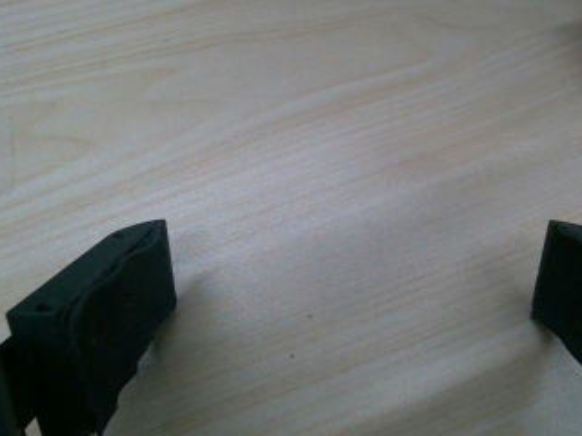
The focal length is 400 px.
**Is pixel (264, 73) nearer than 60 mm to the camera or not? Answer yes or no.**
no

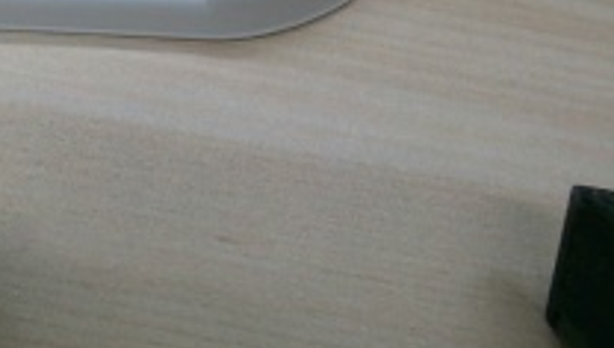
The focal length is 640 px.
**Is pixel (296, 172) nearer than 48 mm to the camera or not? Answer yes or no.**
no

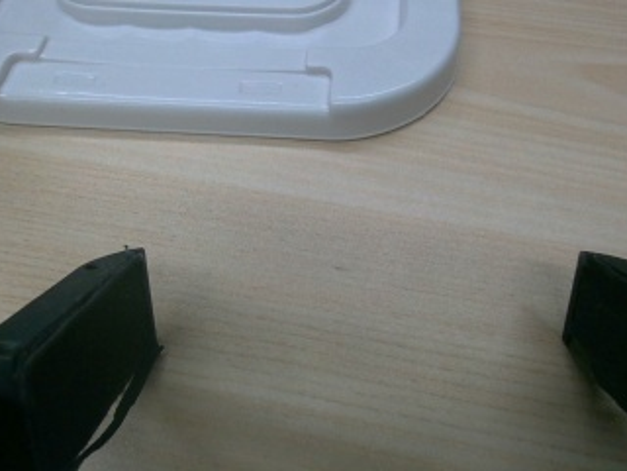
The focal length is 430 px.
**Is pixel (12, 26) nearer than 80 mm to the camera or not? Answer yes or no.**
no

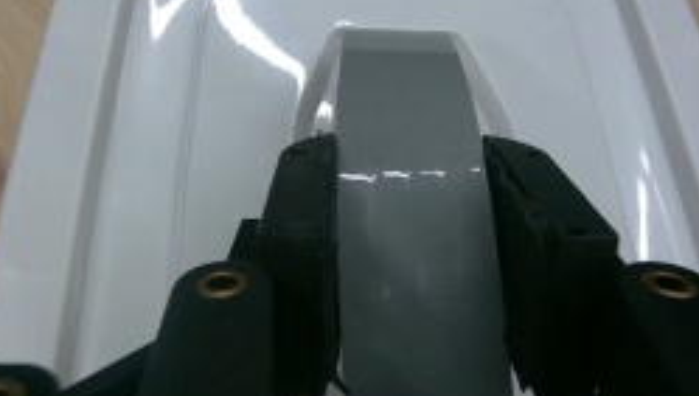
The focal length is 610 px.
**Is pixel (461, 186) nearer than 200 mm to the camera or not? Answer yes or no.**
yes

